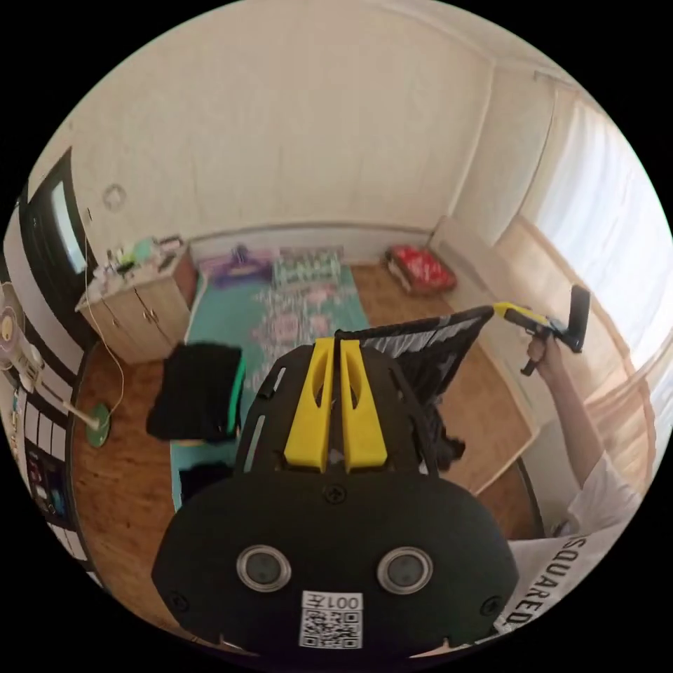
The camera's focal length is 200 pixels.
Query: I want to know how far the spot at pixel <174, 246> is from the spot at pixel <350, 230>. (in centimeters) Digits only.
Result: 119.4
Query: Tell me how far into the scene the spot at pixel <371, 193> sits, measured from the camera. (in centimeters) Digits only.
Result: 109.9
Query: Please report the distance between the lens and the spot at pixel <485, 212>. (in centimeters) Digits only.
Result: 102.0
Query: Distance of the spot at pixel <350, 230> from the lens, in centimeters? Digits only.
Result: 128.0
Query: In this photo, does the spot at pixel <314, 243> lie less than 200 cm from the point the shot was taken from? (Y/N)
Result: Y
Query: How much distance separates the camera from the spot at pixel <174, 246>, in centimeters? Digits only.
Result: 88.8
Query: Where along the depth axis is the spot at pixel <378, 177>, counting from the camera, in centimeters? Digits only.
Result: 100.7
